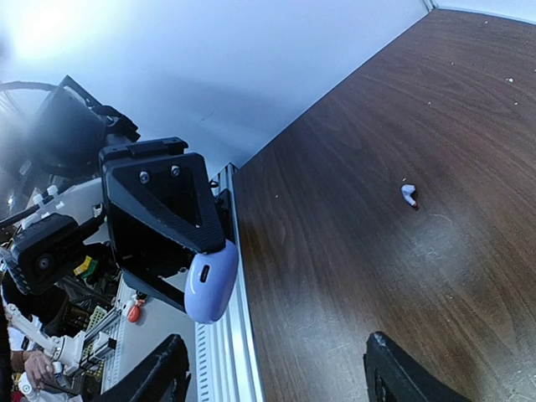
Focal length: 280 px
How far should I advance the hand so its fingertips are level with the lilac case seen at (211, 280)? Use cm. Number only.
4.0
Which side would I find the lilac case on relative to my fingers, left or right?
left
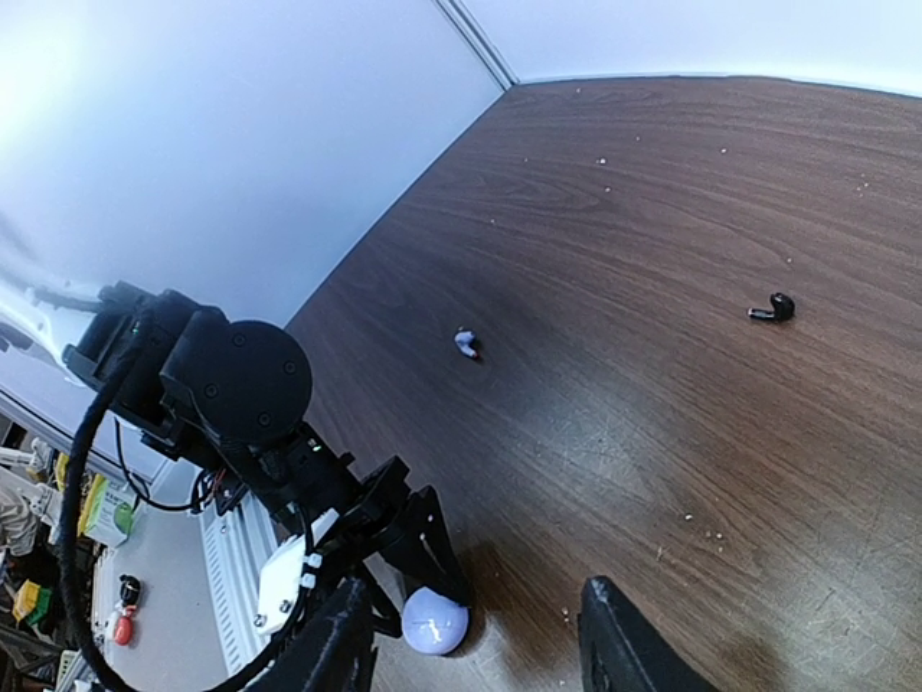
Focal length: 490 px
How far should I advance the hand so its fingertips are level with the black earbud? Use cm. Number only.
19.1
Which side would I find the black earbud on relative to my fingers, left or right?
right
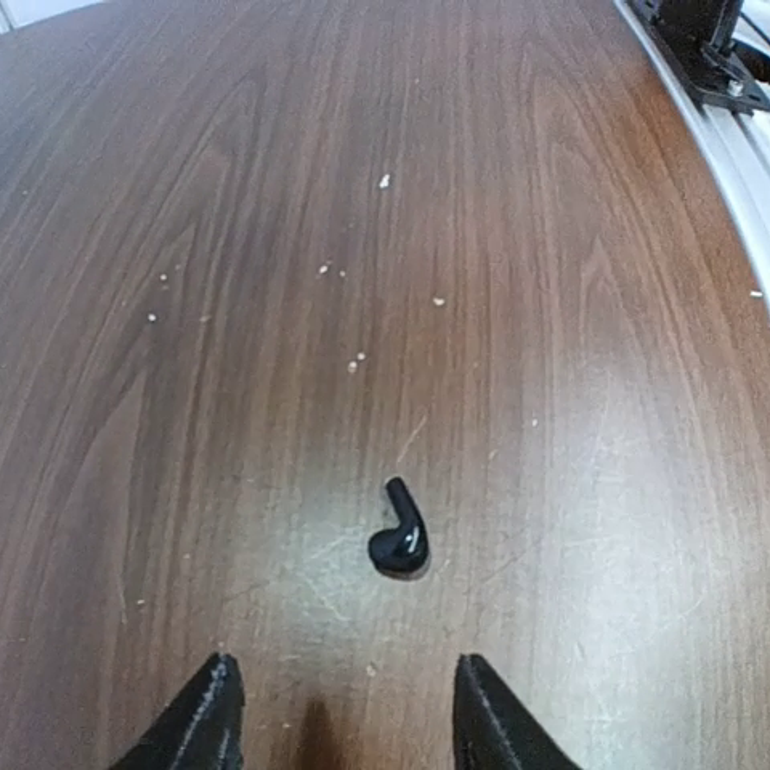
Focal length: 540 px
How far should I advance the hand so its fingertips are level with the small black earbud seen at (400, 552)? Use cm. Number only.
6.3
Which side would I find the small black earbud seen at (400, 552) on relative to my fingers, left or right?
right
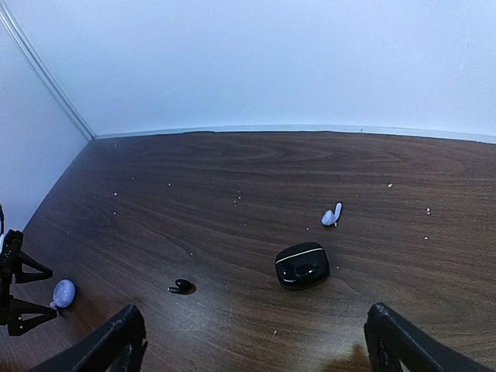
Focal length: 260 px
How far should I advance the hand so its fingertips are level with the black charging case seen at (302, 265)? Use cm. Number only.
13.2
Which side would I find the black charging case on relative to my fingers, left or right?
right
